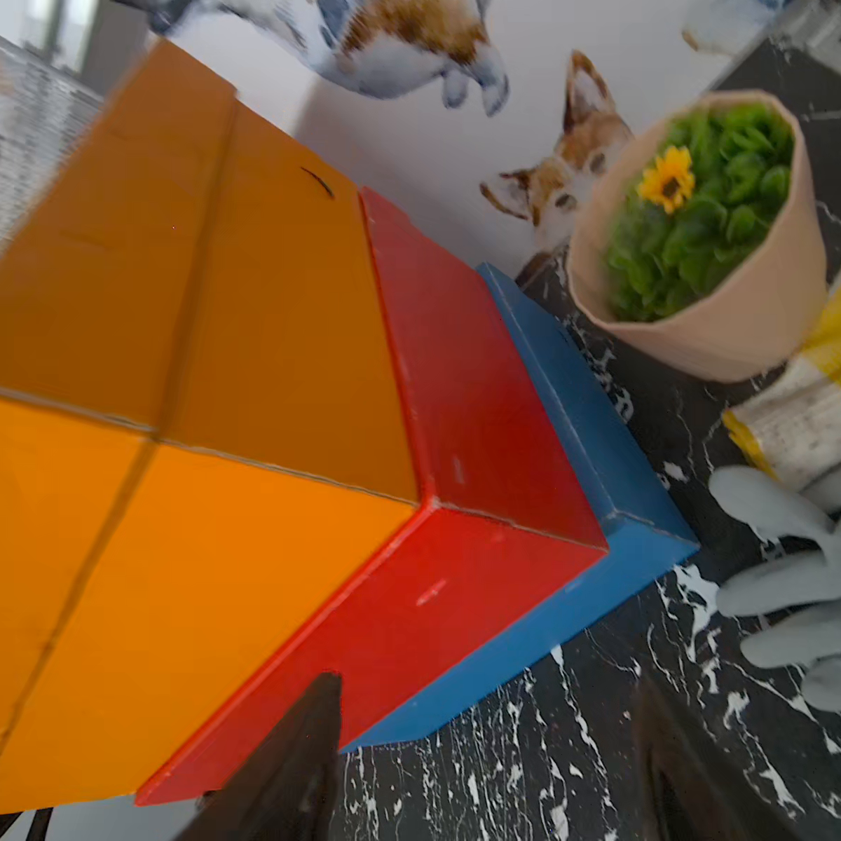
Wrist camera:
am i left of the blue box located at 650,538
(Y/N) Y
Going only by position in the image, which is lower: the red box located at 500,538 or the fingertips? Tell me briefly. In the image, the fingertips appear lower than the red box located at 500,538.
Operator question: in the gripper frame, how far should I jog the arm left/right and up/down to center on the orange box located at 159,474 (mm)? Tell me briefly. Shift 84 mm left and 24 mm up.
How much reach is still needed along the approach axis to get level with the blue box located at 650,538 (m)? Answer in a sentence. The forward distance from the fingertips along the approach axis to the blue box located at 650,538 is 0.163 m.
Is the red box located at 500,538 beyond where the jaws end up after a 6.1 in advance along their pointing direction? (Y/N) N
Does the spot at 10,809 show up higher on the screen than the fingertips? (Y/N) N.
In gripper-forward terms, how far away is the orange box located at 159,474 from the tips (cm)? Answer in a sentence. The approach depth from the fingertips to the orange box located at 159,474 is about 3.8 cm.
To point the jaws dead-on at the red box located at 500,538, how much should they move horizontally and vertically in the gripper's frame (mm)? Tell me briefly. It's 4 mm right and 38 mm down.
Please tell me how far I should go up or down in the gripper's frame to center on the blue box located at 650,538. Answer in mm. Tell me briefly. You'd move 95 mm down.
